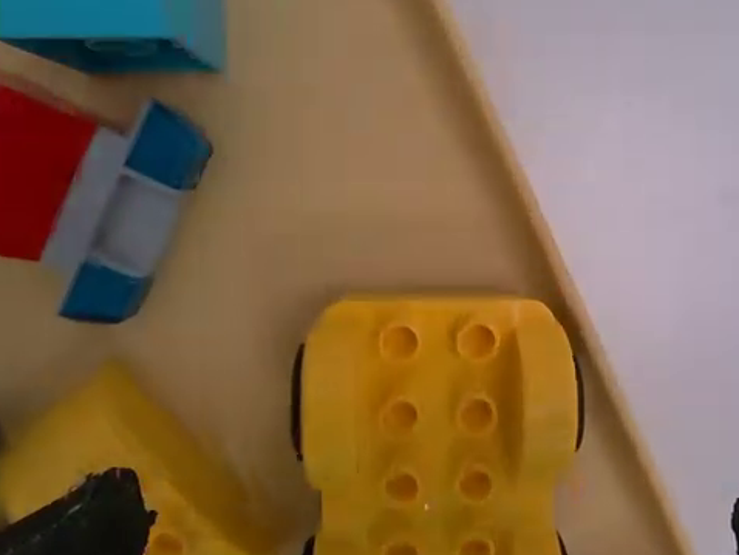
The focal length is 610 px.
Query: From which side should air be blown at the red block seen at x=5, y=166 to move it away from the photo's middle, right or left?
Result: right
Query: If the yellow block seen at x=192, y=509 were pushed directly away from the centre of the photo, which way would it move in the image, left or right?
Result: left
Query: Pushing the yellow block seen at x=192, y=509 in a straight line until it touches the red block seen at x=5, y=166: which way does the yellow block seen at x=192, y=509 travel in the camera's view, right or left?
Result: left
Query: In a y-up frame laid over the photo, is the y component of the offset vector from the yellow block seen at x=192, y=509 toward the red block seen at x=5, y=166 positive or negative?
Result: positive
